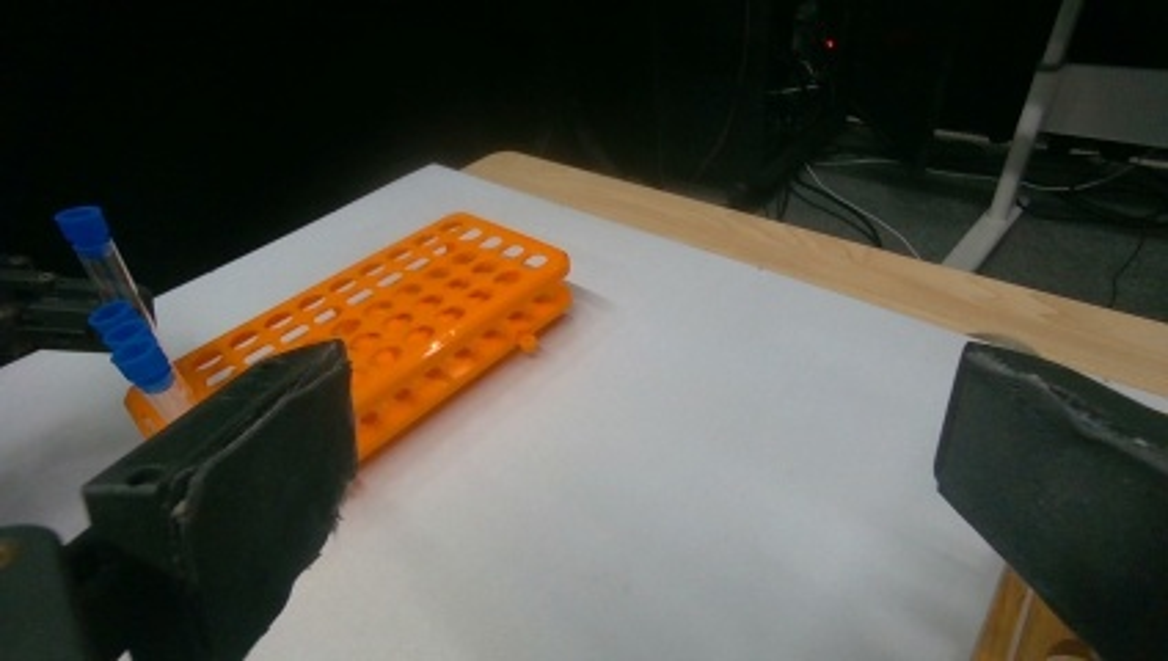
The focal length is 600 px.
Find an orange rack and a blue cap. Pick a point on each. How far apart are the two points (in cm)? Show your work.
Orange rack: at (447, 298), depth ≈ 36.3 cm
Blue cap: at (139, 359), depth ≈ 23.5 cm
Difference in the image plane ≈ 9.8 cm
Depth difference = 36.3 - 23.5 = 12.8 cm
Straight-line distance = √(difference in the image plane² + depth difference²) = √(9.8² + 12.8²) = 16.1 cm
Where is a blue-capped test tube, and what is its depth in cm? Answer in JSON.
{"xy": [84, 227], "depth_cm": 25.5}
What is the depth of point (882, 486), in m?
0.28
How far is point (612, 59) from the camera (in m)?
1.50
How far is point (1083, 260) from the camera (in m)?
1.38
